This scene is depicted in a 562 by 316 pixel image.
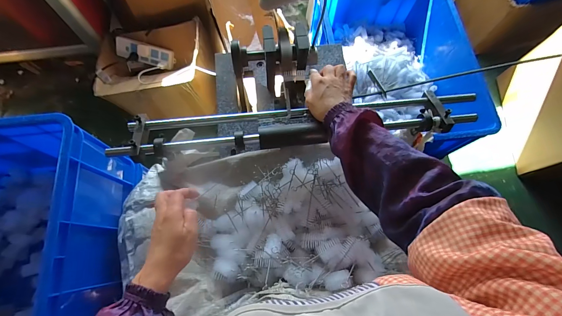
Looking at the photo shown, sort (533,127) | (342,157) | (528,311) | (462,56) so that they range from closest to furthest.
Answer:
1. (528,311)
2. (342,157)
3. (462,56)
4. (533,127)

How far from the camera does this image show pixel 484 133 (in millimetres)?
706

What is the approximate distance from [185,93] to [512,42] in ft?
4.509

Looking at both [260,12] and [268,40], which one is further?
[260,12]

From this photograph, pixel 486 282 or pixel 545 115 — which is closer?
pixel 486 282

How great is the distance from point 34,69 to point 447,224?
1.807m

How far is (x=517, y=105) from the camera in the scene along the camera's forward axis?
3.897ft

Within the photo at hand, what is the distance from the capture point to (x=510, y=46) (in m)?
1.180

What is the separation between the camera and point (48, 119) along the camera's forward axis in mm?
487

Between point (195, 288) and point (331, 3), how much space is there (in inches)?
37.56

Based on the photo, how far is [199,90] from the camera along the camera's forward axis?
1085 millimetres

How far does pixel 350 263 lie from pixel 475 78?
2.136ft

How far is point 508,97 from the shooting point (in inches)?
48.84

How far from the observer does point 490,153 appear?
132.3 centimetres

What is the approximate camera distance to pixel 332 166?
51.3cm

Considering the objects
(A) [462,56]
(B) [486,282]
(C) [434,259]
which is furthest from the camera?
(A) [462,56]

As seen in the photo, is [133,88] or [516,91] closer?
[133,88]

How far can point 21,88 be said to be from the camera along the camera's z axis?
1371 mm

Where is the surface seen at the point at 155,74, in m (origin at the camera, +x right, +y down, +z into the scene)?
(-0.536, -0.357, 1.172)

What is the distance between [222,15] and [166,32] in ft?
0.802

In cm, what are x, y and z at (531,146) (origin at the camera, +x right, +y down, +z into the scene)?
(103.2, -4.8, 113.2)

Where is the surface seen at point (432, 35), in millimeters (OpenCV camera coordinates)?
(504, -405, 913)

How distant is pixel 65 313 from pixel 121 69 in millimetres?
1059
